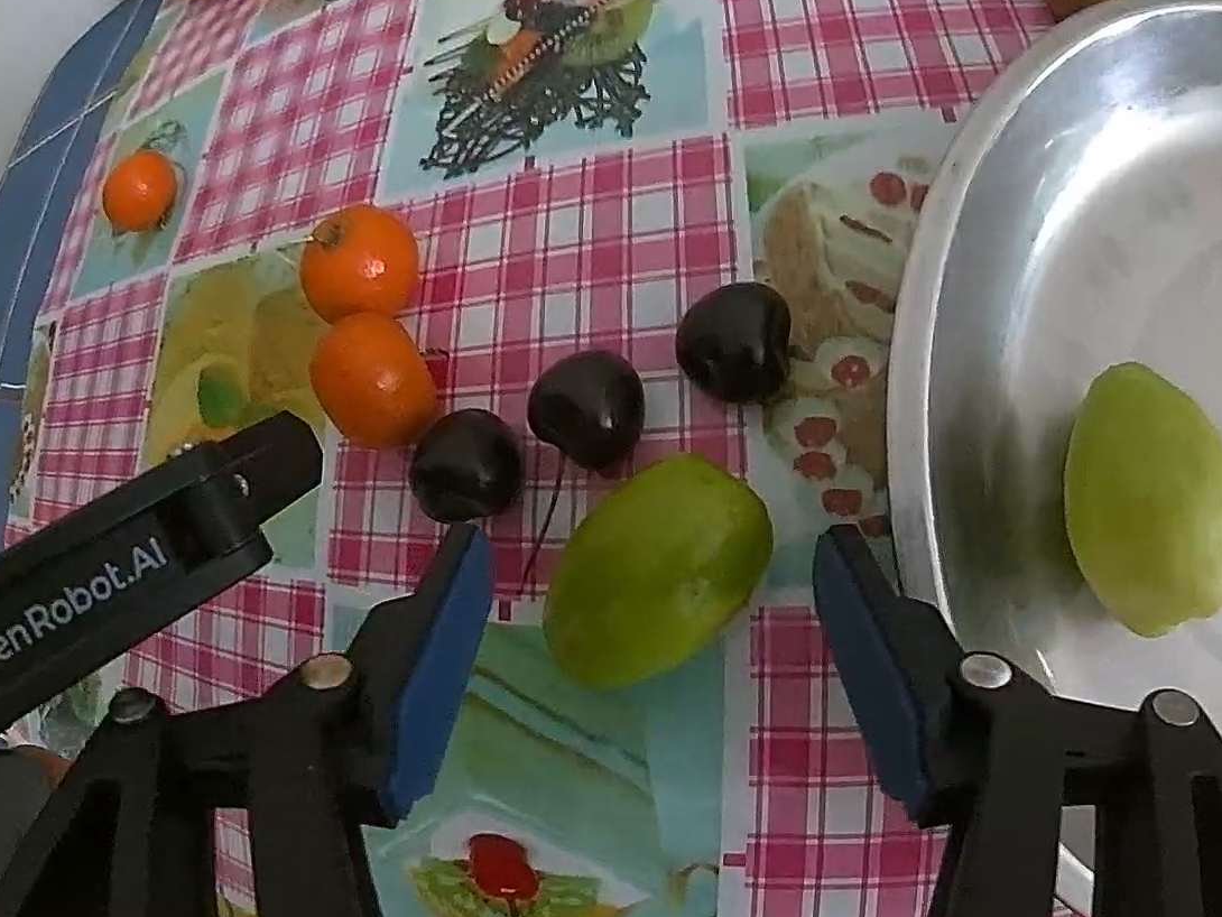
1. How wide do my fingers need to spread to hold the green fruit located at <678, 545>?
Looks like 3.6 cm.
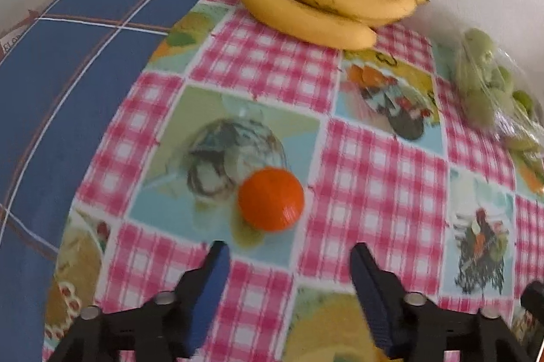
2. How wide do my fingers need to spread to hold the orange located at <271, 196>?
Looks like 3.9 cm.
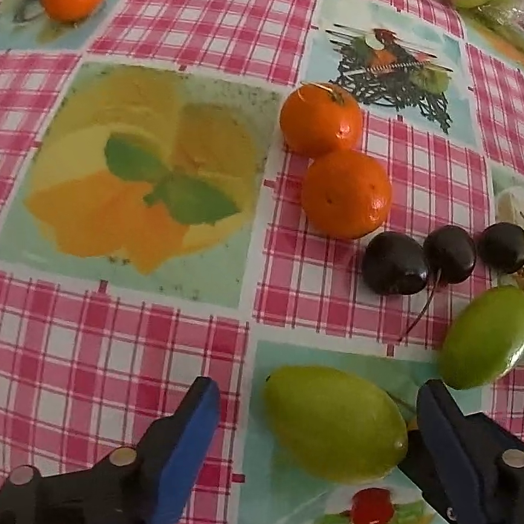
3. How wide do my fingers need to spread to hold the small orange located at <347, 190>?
Looks like 3.6 cm.
